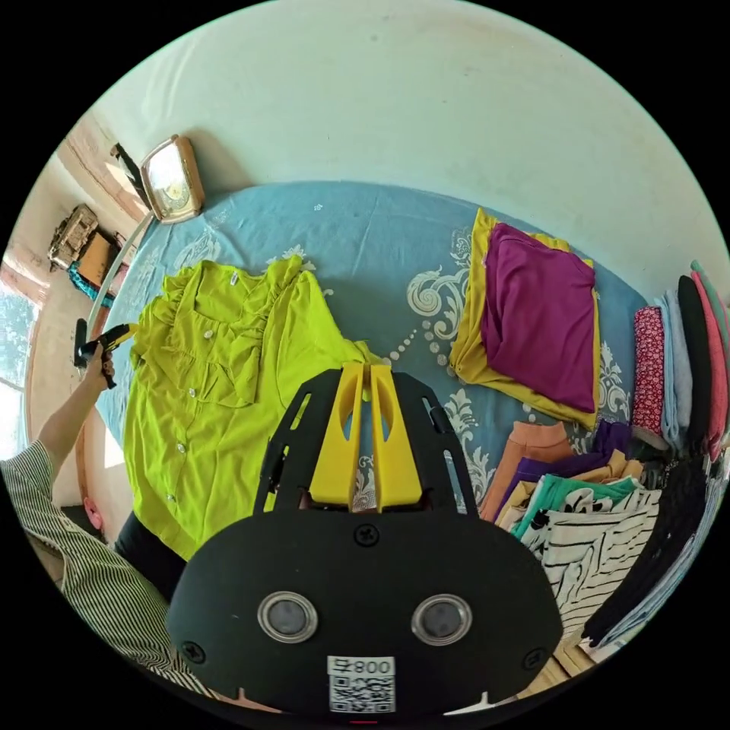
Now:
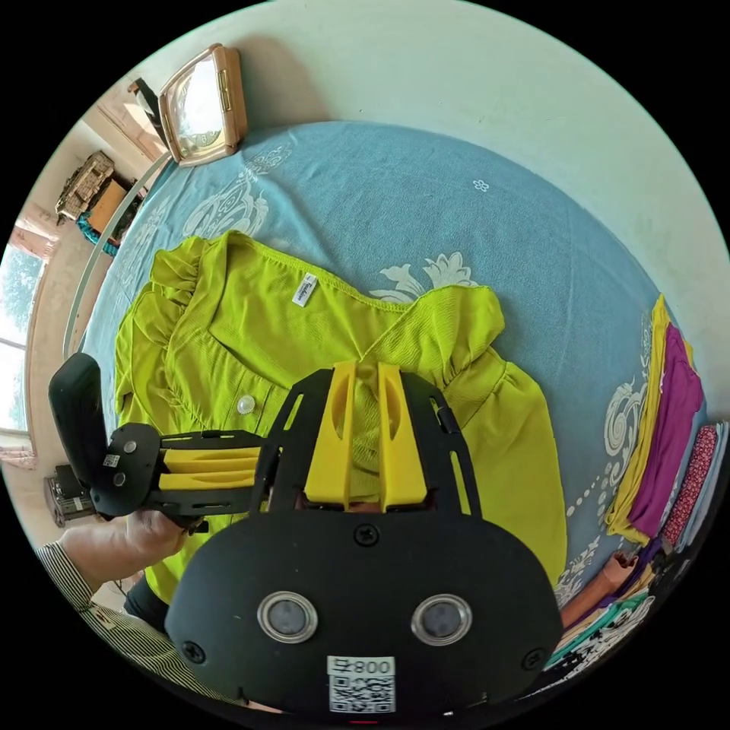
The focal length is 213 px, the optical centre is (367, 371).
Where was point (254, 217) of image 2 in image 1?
[213, 252]
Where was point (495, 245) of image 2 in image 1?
[318, 234]
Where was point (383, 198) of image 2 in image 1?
[270, 230]
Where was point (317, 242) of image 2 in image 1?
[241, 258]
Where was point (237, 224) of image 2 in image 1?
[205, 257]
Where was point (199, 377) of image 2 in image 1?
[189, 328]
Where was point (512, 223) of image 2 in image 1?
[331, 219]
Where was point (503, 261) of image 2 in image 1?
[320, 240]
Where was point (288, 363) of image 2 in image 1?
[228, 308]
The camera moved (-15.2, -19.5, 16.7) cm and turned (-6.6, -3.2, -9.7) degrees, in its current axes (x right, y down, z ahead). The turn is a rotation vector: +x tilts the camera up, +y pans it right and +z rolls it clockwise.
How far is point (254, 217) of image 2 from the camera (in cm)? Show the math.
Same point in image 1: (213, 252)
Lens distortion: too large to triangulate
Depth by eye ≈ 20.7 cm
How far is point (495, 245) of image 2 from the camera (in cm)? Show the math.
Same point in image 1: (318, 234)
Lens distortion: too large to triangulate
Depth by eye ≈ 16.5 cm
